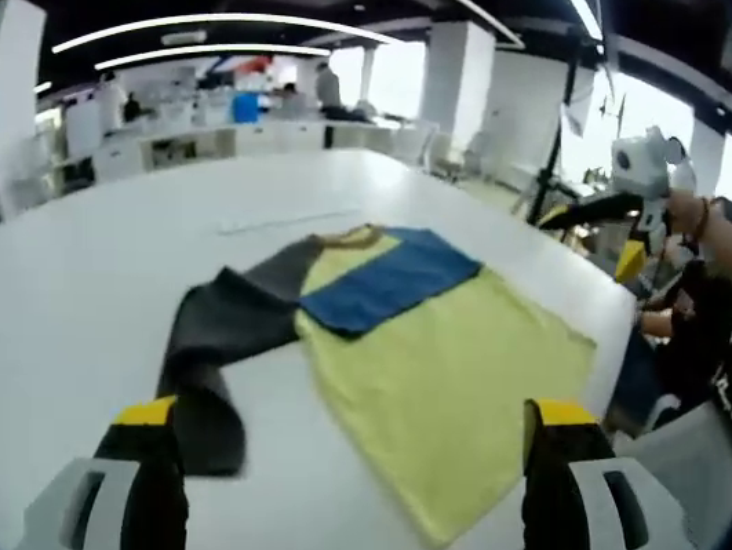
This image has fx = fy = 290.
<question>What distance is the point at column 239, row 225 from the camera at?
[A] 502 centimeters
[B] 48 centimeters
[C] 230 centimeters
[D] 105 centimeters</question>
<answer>B</answer>
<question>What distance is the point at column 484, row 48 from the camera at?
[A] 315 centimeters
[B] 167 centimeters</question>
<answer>A</answer>
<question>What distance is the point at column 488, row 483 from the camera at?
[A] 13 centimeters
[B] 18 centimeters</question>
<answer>B</answer>
